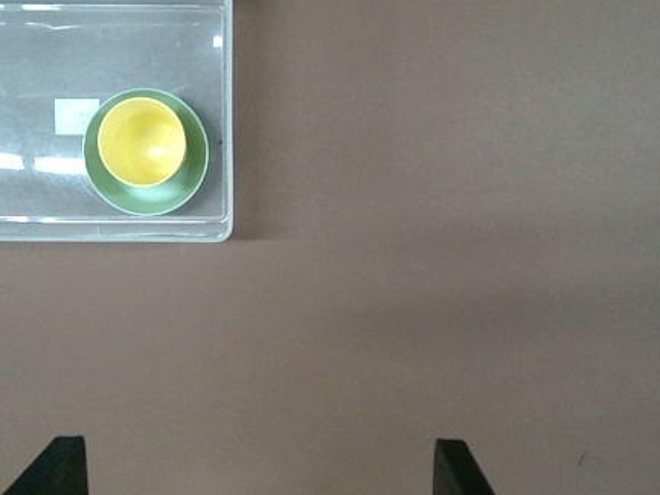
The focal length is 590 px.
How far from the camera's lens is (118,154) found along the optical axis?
53.3 centimetres

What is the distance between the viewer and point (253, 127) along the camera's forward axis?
0.602 m

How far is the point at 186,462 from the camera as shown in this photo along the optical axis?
2.066ft

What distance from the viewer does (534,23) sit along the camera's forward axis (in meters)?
0.615

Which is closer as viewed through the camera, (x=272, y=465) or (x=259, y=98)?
(x=259, y=98)

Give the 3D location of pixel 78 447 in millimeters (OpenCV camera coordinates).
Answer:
(-63, 50, 143)

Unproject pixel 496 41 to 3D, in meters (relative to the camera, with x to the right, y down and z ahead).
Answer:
(0.169, -0.210, 0.613)

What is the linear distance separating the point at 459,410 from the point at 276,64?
1.364 ft

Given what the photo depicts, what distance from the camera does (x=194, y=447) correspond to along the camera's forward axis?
629 mm

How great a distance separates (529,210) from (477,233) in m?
0.060

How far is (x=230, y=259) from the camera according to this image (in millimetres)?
613

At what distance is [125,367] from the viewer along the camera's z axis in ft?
2.013

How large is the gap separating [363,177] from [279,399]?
9.95 inches

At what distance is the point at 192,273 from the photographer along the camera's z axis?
0.611 meters

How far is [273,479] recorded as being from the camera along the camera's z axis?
0.640 metres

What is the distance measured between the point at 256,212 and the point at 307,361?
16.7 cm

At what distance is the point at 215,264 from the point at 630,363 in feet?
1.524

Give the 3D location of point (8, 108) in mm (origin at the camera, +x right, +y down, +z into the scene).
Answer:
(-325, -140, 578)

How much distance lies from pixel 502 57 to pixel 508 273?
22.5cm

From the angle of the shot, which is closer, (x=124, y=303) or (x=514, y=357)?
(x=124, y=303)

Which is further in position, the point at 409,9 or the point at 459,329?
the point at 459,329
